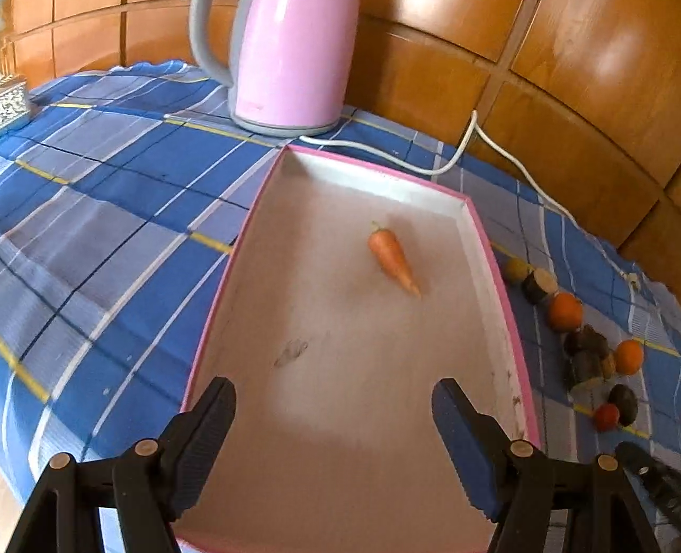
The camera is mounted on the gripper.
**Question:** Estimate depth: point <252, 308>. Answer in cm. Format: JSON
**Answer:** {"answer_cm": 19.0}

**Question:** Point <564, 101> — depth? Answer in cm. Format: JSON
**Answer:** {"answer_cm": 35.5}

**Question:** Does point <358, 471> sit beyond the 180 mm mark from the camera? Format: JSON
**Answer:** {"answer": false}

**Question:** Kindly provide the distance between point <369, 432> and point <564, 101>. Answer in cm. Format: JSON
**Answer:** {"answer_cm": 51.9}

